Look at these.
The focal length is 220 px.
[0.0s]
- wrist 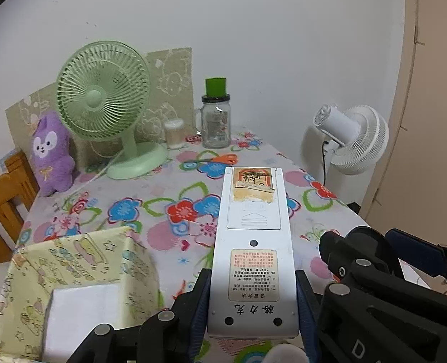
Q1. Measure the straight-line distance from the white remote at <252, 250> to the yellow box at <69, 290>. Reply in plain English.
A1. It's about 29.5 centimetres.

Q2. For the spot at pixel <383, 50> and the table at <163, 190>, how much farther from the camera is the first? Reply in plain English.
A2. 28.5 centimetres behind.

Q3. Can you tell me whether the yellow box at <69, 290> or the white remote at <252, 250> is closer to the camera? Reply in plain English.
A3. The white remote, by the look of it.

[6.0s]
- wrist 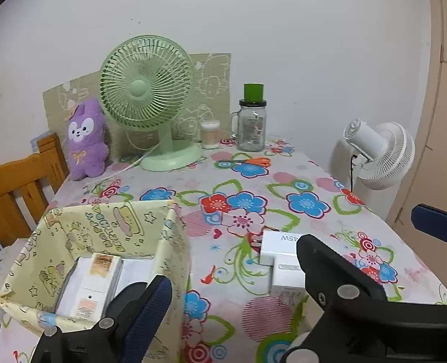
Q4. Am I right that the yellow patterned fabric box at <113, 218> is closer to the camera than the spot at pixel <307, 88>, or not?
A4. yes

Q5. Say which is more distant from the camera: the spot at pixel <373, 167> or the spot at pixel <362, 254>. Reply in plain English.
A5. The spot at pixel <373, 167> is the farther one.

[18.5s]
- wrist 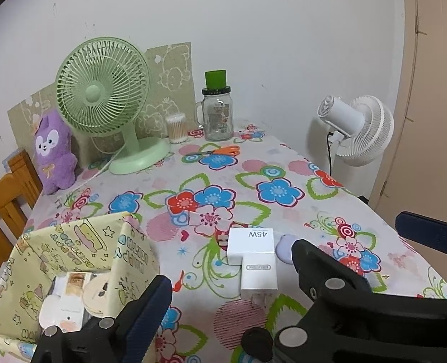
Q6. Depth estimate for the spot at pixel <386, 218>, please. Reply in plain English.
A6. About 110.9 centimetres from the camera.

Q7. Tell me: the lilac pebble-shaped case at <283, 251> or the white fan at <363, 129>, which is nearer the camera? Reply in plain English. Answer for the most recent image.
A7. The lilac pebble-shaped case is nearer.

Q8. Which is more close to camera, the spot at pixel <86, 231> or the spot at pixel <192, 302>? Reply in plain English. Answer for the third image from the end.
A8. The closer one is the spot at pixel <192, 302>.

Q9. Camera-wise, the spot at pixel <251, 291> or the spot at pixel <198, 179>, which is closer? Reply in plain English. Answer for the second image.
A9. Should be the spot at pixel <251, 291>.

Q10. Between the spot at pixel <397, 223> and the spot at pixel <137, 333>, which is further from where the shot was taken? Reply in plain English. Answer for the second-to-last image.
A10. I'd go with the spot at pixel <397, 223>.

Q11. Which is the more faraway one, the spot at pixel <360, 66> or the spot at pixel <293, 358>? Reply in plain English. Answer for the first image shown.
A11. It's the spot at pixel <360, 66>.

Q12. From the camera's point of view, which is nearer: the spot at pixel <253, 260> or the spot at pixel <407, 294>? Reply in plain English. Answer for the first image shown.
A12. The spot at pixel <407, 294> sits closer.

